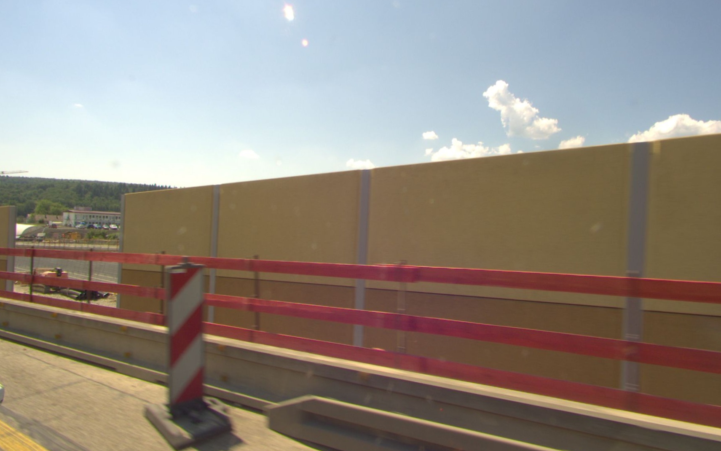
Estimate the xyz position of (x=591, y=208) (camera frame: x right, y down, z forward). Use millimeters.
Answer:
(3718, -263, 6581)

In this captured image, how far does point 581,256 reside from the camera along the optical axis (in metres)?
6.64

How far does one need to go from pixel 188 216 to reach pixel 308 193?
4619 mm

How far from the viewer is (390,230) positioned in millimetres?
8590

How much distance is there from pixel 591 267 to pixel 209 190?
9.76m

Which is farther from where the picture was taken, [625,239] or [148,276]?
[148,276]

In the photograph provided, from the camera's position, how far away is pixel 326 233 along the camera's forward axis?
31.3 ft

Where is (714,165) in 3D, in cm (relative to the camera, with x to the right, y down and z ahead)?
(500, -81, 573)

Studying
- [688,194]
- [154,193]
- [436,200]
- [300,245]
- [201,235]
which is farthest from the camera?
[154,193]

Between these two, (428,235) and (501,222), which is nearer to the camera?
(501,222)

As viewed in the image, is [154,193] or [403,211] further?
[154,193]

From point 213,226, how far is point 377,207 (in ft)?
18.1

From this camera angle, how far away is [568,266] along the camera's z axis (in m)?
6.72

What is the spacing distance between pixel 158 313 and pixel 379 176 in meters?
8.81

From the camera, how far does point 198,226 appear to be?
12.2m

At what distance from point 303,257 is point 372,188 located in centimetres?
244

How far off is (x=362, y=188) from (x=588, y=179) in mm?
4374

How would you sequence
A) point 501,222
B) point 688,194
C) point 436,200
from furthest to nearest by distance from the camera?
1. point 436,200
2. point 501,222
3. point 688,194

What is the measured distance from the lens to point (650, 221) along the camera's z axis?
6.15 meters

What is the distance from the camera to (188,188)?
12439mm

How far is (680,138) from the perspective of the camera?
5.95 meters

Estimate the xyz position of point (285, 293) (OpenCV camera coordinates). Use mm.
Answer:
(-1847, 1590, 10171)

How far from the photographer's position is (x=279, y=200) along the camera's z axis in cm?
1037
